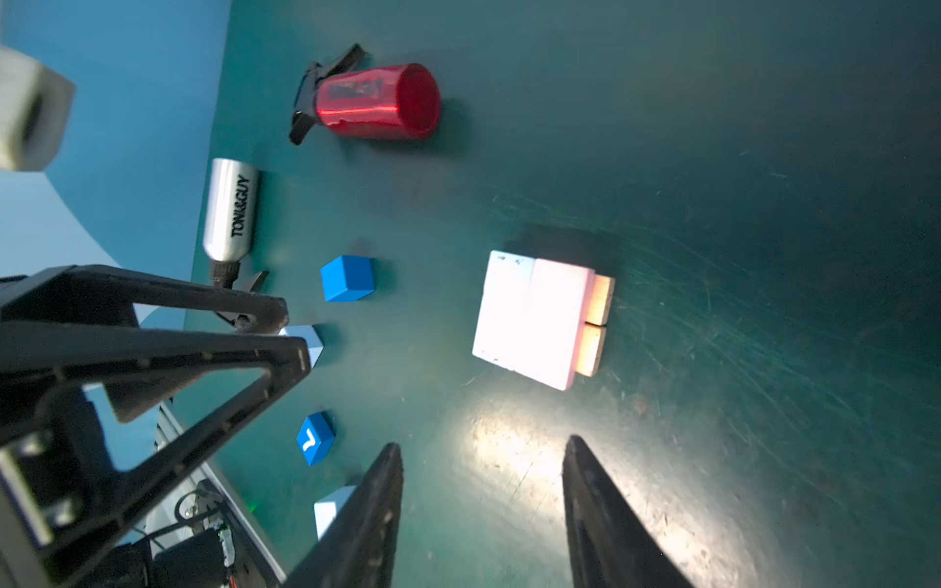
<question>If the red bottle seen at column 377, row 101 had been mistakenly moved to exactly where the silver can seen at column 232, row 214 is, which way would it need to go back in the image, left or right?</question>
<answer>right</answer>
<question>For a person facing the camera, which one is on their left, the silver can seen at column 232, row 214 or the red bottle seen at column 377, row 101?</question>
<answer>the red bottle</answer>
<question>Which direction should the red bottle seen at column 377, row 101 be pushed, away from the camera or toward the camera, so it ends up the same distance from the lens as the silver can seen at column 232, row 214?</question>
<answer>away from the camera</answer>
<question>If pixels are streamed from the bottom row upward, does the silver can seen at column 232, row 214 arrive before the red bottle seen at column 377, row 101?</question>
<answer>yes</answer>
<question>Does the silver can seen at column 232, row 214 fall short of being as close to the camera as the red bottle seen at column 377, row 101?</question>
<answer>yes</answer>
